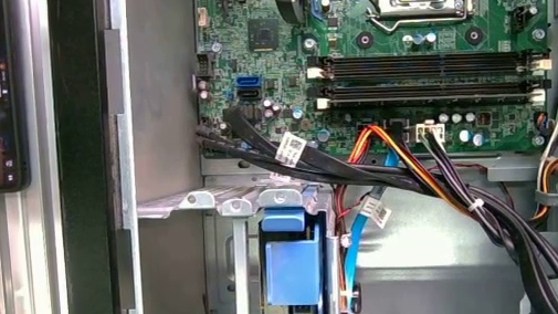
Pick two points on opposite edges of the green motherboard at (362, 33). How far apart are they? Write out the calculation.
True size ~ 24.3 cm
Opposite edges: (197, 33), (546, 33)
Size in the image = 546 - 197 = 349 px
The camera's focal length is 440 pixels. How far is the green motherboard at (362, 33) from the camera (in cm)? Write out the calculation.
Distance = focal length * true size / size in the image = 440 * 24.3 / 349 = 30.6 cm
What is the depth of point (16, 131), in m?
0.334
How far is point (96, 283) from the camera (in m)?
0.165
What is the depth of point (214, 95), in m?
0.313
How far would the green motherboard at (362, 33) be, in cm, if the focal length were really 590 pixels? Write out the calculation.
Distance = focal length * true size / size in the image = 590 * 24.3 / 349 = 41.1 cm
